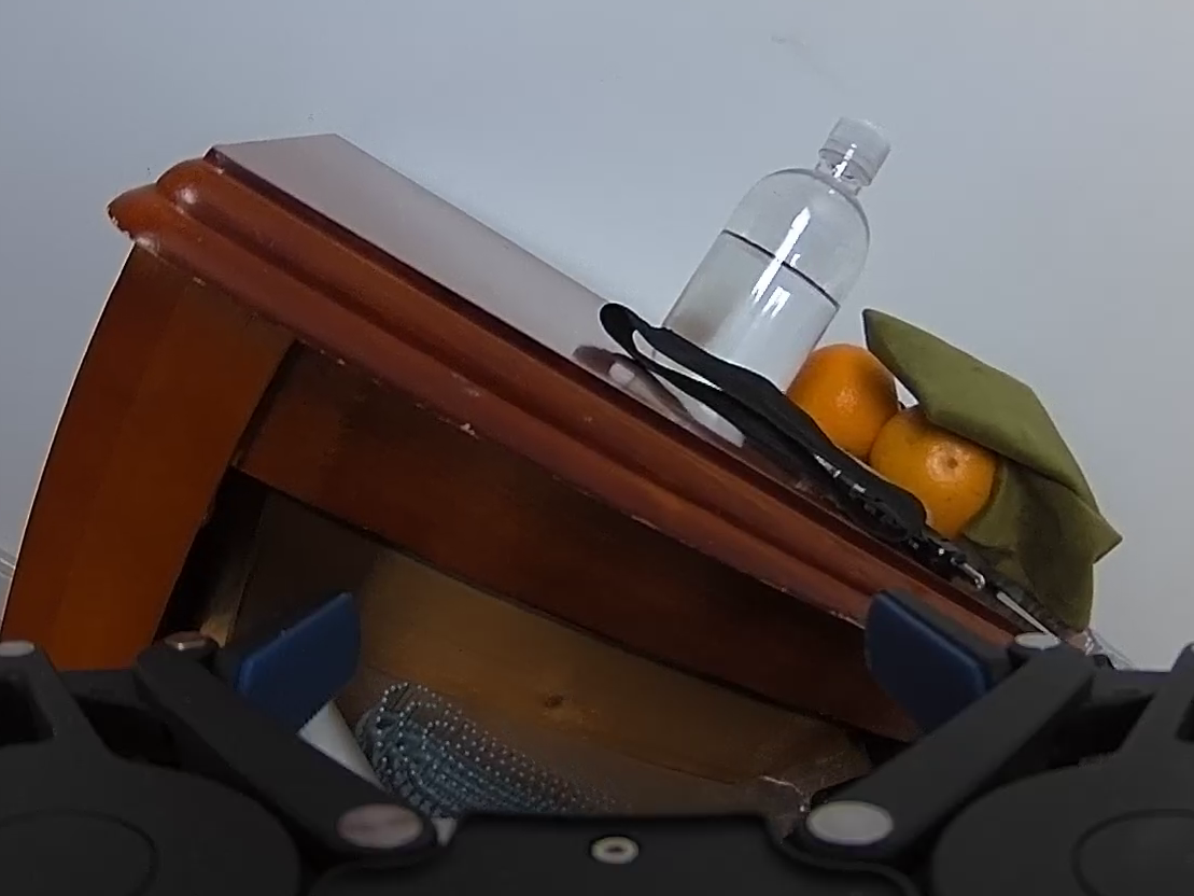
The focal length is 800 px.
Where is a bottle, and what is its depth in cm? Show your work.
Location: (762, 297)
Edge pixels: (737, 205), (854, 281)
Apparent span = sqrt((854 - 737)**2 + (281 - 205)**2) = 140 px
Actual span ~ 6.1 cm
Distance = focal length * actual span / apparent span = 800 * 6.1 / 140 = 34.9 cm
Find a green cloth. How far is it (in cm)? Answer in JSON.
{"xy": [1043, 531], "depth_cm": 33.0}
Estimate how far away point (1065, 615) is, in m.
0.320
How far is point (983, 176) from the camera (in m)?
0.676
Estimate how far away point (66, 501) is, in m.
0.164
